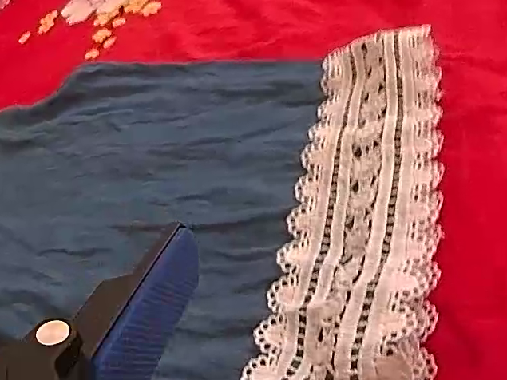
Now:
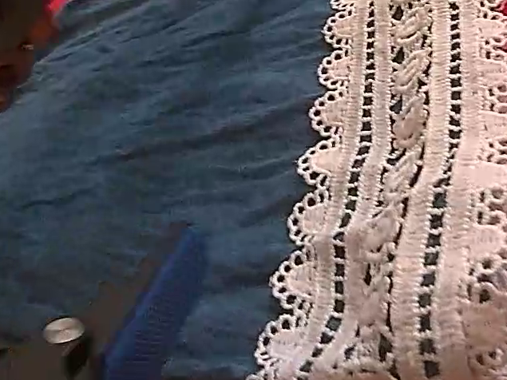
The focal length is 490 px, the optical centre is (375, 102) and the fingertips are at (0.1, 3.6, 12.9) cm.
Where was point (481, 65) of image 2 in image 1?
[410, 204]
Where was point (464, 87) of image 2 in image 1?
[396, 219]
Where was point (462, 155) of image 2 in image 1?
[388, 266]
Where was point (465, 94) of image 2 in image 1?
[396, 225]
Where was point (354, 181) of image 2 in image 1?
[315, 273]
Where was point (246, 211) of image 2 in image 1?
[237, 283]
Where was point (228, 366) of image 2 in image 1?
out of view
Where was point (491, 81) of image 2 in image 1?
[415, 217]
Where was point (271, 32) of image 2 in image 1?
[261, 147]
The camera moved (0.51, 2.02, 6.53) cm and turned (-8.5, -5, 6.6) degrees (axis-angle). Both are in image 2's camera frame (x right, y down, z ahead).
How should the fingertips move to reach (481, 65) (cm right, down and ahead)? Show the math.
Same point in image 1: (410, 204)
Lens distortion: small
Corrected for the turn = (410, 204) rotated by (8.5, 5, -6.6) degrees = (460, 124)
Parallax in y = 124 - 65 = 59 px
Pixels from centre = 124 - 102 = 22 px
Depth = (focal length * move down - pixels from centre * move ahead) / parallax = (490 * 2.02 - 22 * 6.53) / 59 = (989.8 - 143.66) / 59 = 846.14 / 59 = 14.3 cm
Right of the camera = (x - centre x) * depth / focal length = (481 - 375) * 14.3 / 490 = 3.1 cm
Down from the camera = (y - centre y) * depth / focal length = (65 - 102) * 14.3 / 490 = -1.1 cm
From the fingertips = (right, down, depth) - fingertips = (3.1, -1.1, 14.3) - (0.1, 3.6, 12.9) = (3.0, -4.7, 1.4) cm
Between the fingers? no
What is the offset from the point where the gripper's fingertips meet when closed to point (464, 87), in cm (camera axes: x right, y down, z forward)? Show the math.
Same point in image 1: (396, 219)
Lens distortion: too large to triangulate
Depth by eye ≈ 13.2 cm
Right of the camera = (x - centre x) * depth / focal length = (464 - 375) * 13.2 / 490 = 2.4 cm
Down from the camera = (y - centre y) * depth / focal length = (87 - 102) * 13.2 / 490 = -0.4 cm
From the fingertips = (right, down, depth) - fingertips = (2.4, -0.4, 13.2) - (0.1, 3.6, 12.9) = (2.3, -4.0, 0.3) cm
Between the fingers? no
